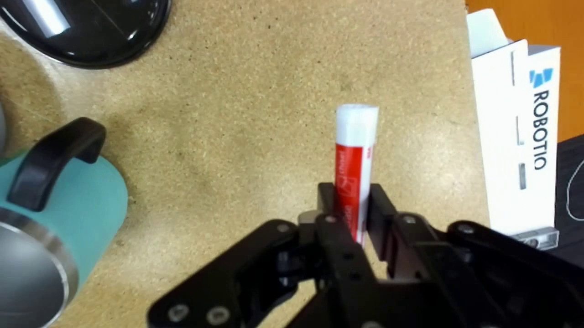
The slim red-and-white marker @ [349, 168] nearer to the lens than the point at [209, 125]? Yes
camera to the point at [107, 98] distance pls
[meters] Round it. 0.26 m
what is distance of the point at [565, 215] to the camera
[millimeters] 1320 mm
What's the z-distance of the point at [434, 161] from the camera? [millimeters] 310 mm
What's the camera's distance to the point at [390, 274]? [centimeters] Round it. 13 cm
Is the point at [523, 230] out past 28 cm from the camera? Yes
